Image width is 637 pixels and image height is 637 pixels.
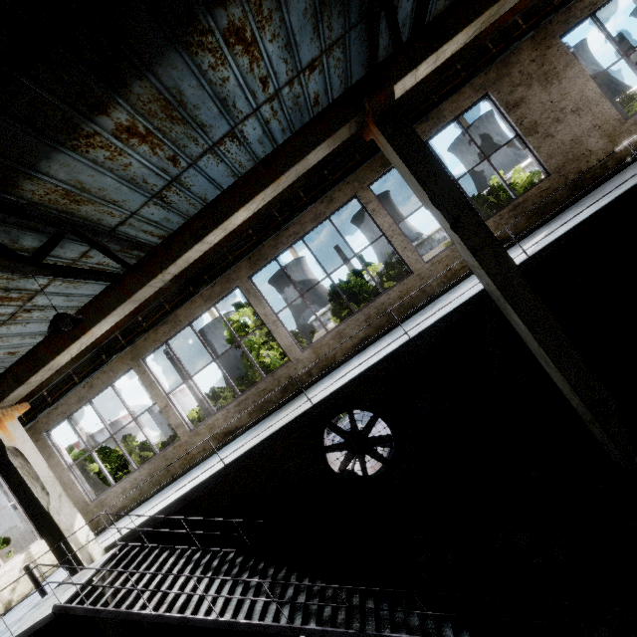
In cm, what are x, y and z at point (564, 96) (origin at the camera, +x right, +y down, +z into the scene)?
(605, -547, 783)

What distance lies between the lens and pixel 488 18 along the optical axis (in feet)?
17.7

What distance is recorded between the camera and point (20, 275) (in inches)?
251

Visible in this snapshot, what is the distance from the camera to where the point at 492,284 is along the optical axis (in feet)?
17.6

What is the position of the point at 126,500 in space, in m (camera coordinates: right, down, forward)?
(-5.83, 5.53, 9.70)

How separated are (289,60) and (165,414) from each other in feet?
30.5

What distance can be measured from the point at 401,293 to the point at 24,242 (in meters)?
8.04

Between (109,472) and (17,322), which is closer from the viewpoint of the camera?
(17,322)

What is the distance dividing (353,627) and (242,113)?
8835 millimetres

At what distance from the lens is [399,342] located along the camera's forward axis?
6.32 metres

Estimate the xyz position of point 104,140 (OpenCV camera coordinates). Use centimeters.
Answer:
(-339, -281, 504)

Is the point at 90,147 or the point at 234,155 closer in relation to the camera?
the point at 90,147

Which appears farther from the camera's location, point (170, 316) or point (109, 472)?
point (109, 472)

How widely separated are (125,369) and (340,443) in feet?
22.0

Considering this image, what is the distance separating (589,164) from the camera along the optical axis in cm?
782

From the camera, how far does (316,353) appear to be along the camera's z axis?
882 cm

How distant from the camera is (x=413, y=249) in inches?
331

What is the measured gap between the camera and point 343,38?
6.24m

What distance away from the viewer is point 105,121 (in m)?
4.79

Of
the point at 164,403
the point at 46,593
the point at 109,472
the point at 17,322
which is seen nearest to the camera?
the point at 46,593

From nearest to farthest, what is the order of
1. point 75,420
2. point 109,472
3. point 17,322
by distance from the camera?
point 17,322, point 109,472, point 75,420

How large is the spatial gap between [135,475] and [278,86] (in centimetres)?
1097

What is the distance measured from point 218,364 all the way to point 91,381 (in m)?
4.08
